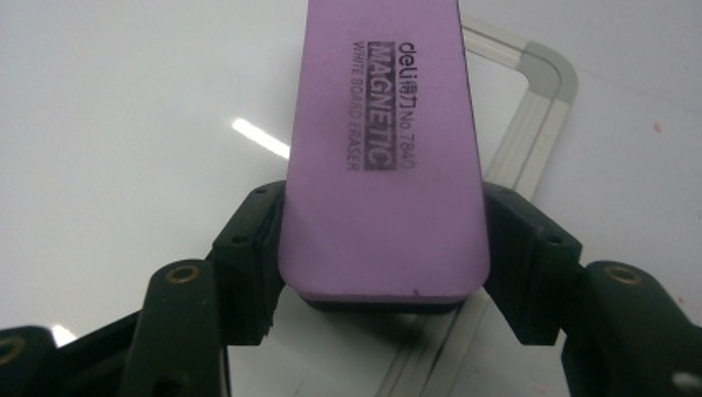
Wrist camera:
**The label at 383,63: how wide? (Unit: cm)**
About 1.7 centimeters.

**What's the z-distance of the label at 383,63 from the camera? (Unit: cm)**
Depth: 10.2 centimeters.

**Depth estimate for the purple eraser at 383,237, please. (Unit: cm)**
8.3 centimeters.

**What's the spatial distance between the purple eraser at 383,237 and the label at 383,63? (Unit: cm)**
Close to 5.1 centimeters.

